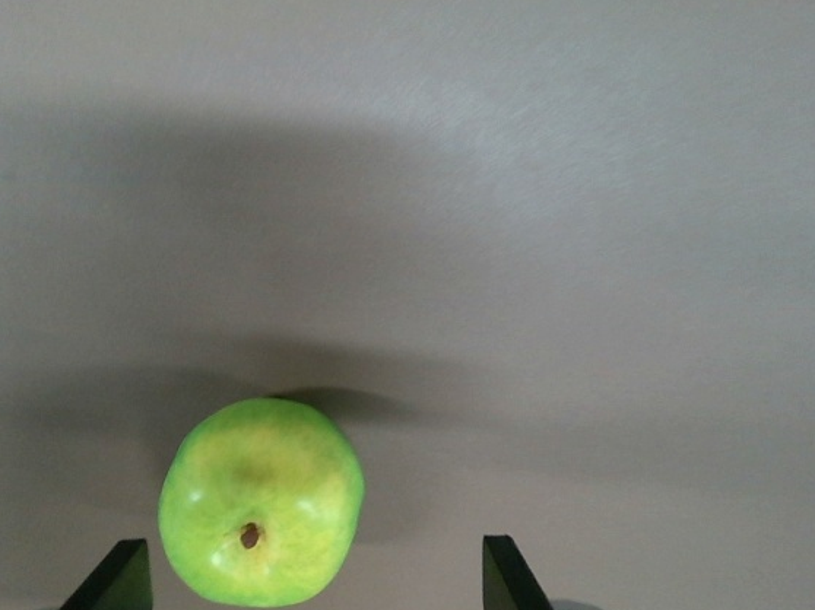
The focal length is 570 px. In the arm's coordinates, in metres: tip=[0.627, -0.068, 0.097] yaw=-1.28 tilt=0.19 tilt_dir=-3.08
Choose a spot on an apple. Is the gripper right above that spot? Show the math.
Apple: pixel (260, 499)
Where the gripper would land: (330, 457)
Gap right in the picture ≈ -0.024 m
Gap up in the picture ≈ -0.008 m
Picture right, in the arm's axes = (cos(yaw), sin(yaw)) = (cos(-1.28), sin(-1.28)) = (0.287, -0.958)
Picture up, in the arm's axes = (-sin(yaw), cos(yaw)) = (0.958, 0.287)
Move = gap right · picture right + gap up · picture up = -0.024 · (0.287, -0.958) + (-0.008) · (0.958, 0.287) = (-0.015, 0.021) m
Target = tip + move = (0.627, -0.068) + (-0.015, 0.021) = (0.612, -0.047) m
Distance to move = √((-0.015)² + 0.021²) = 0.026 m
Lined up (within 0.02 m)? 0.026 ≥ 0.02, so no
